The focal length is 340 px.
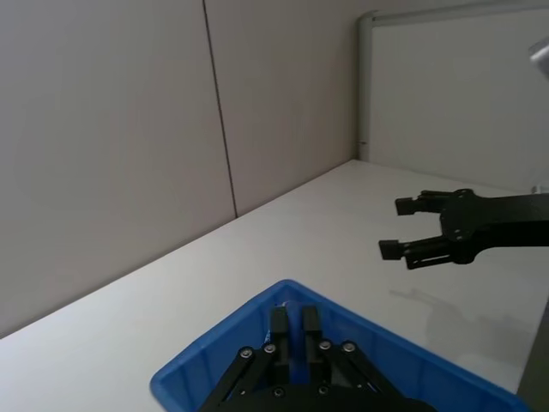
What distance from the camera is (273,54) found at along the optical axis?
62.8 centimetres

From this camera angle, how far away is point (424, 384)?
0.282 metres

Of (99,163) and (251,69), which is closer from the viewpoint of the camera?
(99,163)

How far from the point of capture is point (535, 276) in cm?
45.8

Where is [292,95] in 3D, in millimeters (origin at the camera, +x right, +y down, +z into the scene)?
(34, -217, 695)

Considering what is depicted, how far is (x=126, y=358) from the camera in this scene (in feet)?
1.251

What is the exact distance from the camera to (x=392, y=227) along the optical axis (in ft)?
1.991

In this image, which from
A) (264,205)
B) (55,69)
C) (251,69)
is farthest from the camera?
(264,205)

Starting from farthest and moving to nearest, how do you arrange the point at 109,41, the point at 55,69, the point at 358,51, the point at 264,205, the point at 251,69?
the point at 358,51 → the point at 264,205 → the point at 251,69 → the point at 109,41 → the point at 55,69

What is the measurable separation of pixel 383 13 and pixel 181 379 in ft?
2.539

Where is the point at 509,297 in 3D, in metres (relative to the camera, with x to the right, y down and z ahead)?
(0.299, 0.123, 0.428)

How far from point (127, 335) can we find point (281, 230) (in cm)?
30.2

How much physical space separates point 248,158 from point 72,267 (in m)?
0.346

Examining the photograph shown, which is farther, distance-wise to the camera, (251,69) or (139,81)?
(251,69)

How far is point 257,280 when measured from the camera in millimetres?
494

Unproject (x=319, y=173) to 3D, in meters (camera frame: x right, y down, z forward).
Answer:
(0.107, -0.067, 0.838)

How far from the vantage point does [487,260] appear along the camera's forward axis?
19.65 inches

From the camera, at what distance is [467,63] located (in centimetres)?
65.8

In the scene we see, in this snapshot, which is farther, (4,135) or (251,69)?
(251,69)

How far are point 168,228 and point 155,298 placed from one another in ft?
0.440

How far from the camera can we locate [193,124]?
1.805 feet

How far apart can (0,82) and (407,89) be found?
719 millimetres

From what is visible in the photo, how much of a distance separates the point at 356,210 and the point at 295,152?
190 millimetres
